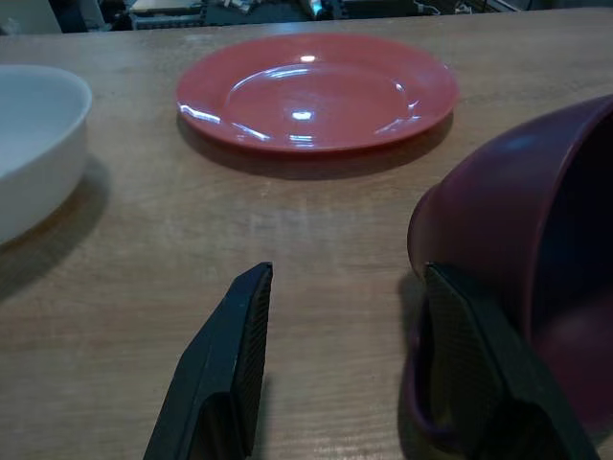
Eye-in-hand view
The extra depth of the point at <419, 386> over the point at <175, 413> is 0.056 m.
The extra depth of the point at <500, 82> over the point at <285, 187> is 0.096 m.
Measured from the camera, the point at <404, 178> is 0.222 m away.
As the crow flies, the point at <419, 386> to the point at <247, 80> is 0.273 m.
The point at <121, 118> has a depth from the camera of 0.286 m.
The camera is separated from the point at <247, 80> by 0.317 m.
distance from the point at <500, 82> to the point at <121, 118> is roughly 0.299 m
